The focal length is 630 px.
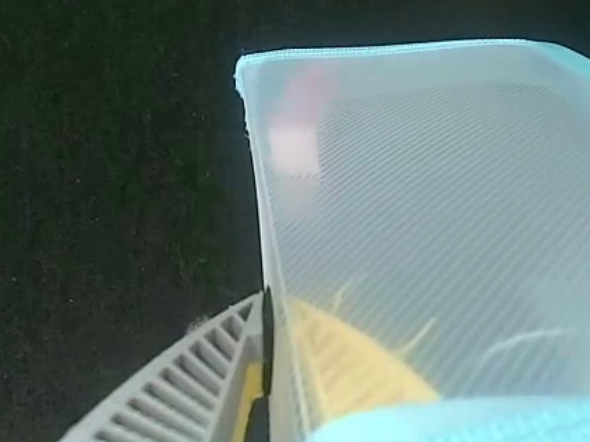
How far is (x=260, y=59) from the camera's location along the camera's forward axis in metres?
0.23

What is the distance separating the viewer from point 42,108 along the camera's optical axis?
23.5cm

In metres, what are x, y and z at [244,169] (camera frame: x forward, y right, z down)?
(0.238, -0.019, -0.019)

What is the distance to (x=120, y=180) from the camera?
0.24 m

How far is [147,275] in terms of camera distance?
9.57 inches

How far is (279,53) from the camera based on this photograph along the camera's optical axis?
234mm

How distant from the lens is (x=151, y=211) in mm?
240

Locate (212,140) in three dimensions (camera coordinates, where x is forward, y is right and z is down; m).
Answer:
(0.237, -0.030, -0.030)

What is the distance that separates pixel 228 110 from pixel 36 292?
0.10 meters

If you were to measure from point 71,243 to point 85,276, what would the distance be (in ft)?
0.04

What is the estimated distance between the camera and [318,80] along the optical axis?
233mm

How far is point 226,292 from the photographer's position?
24.3 cm

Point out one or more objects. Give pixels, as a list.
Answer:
- pouch (491, 234)

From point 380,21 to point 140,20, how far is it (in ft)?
0.28
